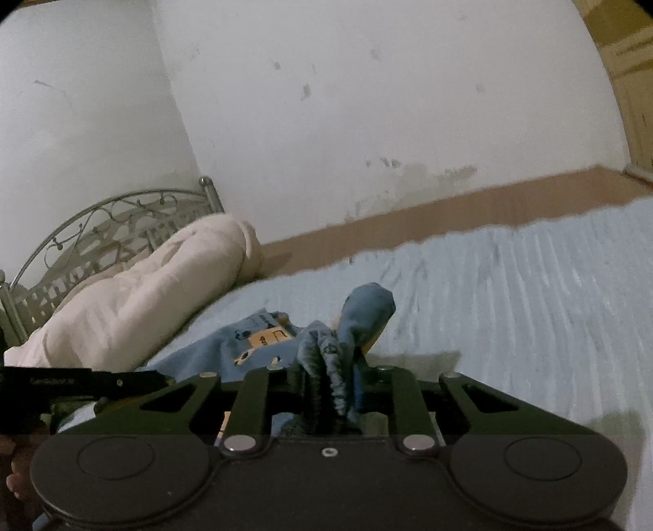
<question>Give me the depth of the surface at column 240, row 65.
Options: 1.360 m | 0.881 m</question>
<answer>1.360 m</answer>
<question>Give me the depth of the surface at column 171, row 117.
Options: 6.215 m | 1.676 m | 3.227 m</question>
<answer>1.676 m</answer>
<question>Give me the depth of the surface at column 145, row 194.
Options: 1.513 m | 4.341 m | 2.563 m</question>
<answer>1.513 m</answer>
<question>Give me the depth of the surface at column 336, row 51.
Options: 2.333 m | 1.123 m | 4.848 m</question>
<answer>1.123 m</answer>
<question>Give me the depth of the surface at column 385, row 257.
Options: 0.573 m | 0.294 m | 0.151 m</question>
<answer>0.573 m</answer>
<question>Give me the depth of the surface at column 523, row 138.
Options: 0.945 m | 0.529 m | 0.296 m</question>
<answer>0.945 m</answer>
